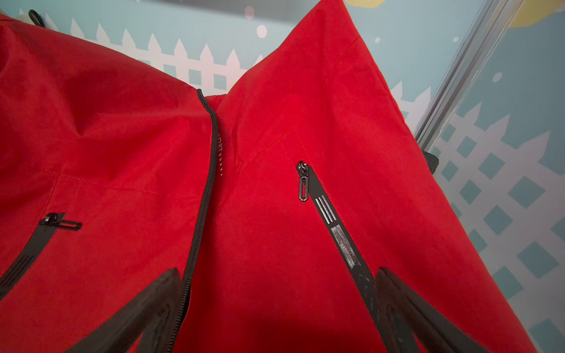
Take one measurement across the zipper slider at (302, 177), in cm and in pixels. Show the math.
True span ≈ 4.0 cm
Edges: (302, 161), (302, 201)
Span in the image = 201 - 161 = 40 px
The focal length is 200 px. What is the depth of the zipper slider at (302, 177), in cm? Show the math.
Depth = focal length * true span / span in the image = 200 * 4.0 / 40 = 20.0 cm
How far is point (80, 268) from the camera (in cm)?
18.1
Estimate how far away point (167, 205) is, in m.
0.225
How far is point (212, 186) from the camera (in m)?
0.234
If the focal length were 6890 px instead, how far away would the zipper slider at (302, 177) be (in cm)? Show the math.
Depth = focal length * true span / span in the image = 6890 * 4.0 / 40 = 689.0 cm
